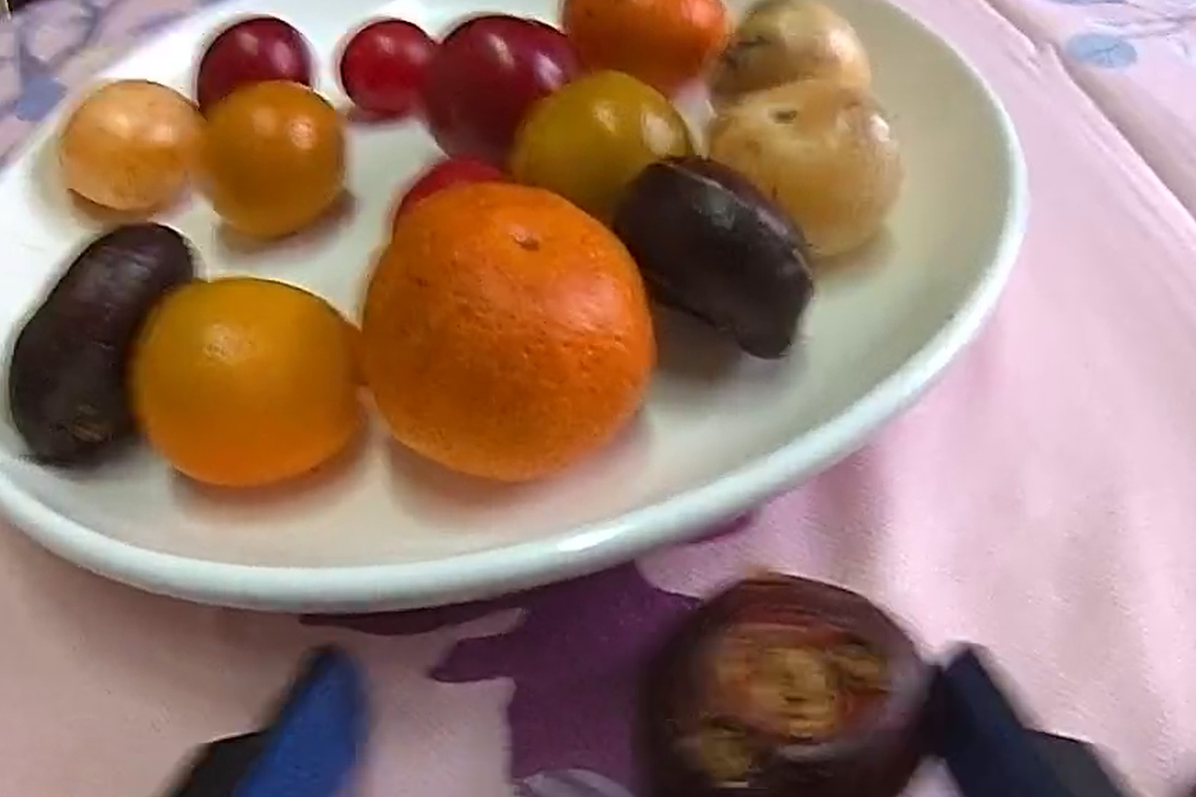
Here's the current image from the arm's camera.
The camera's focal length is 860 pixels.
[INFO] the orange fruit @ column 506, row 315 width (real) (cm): 4
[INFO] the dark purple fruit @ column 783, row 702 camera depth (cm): 11
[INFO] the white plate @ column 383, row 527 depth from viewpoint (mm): 136
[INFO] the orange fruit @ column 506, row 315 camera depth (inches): 5
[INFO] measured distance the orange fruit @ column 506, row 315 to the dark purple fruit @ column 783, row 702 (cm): 6
